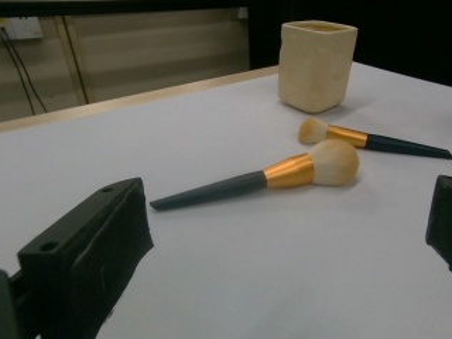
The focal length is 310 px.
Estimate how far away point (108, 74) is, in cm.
141.7
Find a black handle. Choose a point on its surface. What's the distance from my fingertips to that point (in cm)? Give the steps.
Where the fingertips would meet: pixel (283, 190), depth ≈ 11.4 cm
Black handle: pixel (247, 182), depth ≈ 26.8 cm
Forward = object depth - fingertip depth = 26.8 - 11.4 = 15.4 cm
Right of the fingertips ≈ -1.8 cm
Down from the fingertips ≈ 0.4 cm
Total distance = √(forward² + right² + down²) = √(15.4² + (-1.8)² + 0.4²) = 15.5 cm
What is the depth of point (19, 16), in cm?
84.9
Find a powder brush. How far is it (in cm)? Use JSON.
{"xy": [326, 165], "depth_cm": 27.7}
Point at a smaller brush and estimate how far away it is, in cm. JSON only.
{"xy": [315, 130], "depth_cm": 35.0}
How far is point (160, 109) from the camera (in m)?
0.429
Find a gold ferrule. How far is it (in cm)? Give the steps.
Position in the image: (291, 173)
Edges: (266, 179), (313, 166)
Size in pixels = √((313 - 266)² + (179 - 166)²) = 49 px
True size ≈ 4.4 cm
Distance from the camera = focal length × true size / size in pixels = 310 × 4.4 / 49 = 27.8 cm
